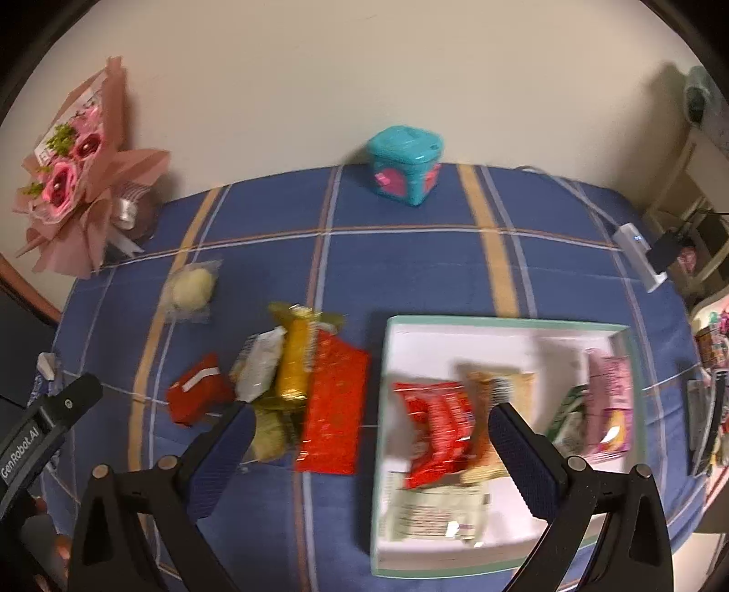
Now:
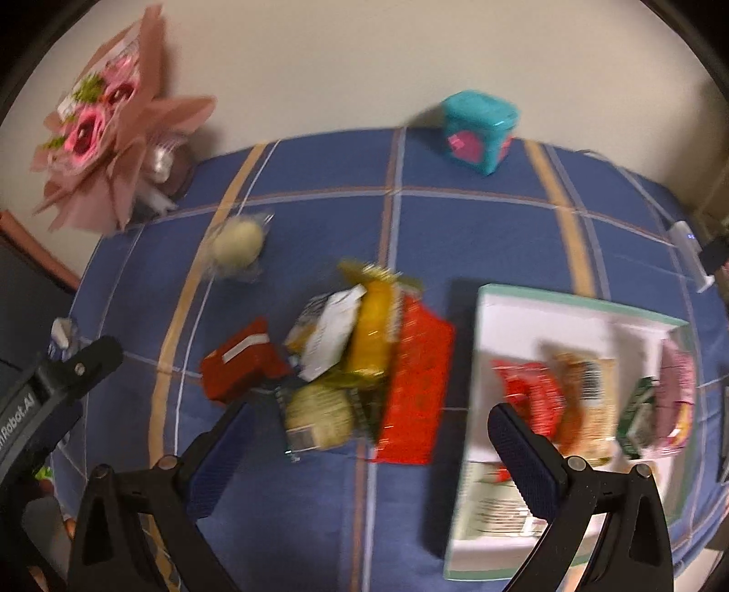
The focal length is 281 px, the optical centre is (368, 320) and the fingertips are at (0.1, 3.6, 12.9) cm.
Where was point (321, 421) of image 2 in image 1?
[260, 438]
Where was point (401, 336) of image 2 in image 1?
[314, 367]
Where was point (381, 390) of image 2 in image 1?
[304, 412]
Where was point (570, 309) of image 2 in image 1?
[488, 329]
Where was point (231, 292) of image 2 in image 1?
[188, 331]
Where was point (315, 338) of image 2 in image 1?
[246, 371]
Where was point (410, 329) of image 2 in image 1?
[321, 360]
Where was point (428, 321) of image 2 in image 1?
[343, 351]
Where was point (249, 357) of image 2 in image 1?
[204, 386]
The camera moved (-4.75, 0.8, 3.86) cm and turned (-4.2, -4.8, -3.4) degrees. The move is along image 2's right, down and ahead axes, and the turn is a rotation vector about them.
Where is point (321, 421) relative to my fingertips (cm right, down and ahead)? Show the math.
Same point in image 1: (260, 438)
Lens distortion: too large to triangulate
Depth ~ 19.3 cm
Right of the camera ~ -3.4 cm
Down from the camera ~ 7.4 cm
Offset = (right, down, depth) - fingertips = (-3.4, 7.4, 19.3) - (0.1, 3.6, 12.9) = (-3.5, 3.8, 6.4) cm
Between the fingers? no
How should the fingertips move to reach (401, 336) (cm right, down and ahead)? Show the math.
Same point in image 1: (314, 367)
Lens distortion: small
With the camera's turn undone = (314, 367) rotated by (4.2, 4.8, 3.4) degrees = (336, 343)
Shift in x = 336 - 401 = -65 px
Pixels from centre = 336 - 368 = -32 px
Depth = (focal length * move right - pixels from centre * move ahead) / shift = (281 * (-4.75) - (-32) * 3.86) / (-65) = (-1334.75 - (-123.52)) / (-65) = -1211.23 / (-65) = 18.6 cm
Right of the camera = (x - centre x) * depth / focal length = (401 - 368) * 18.6 / 281 = 2.2 cm
Down from the camera = (y - centre y) * depth / focal length = (336 - 320) * 18.6 / 281 = 1.1 cm
Offset = (right, down, depth) - fingertips = (2.2, 1.1, 18.6) - (0.1, 3.6, 12.9) = (2.1, -2.5, 5.7) cm
Between the fingers? no
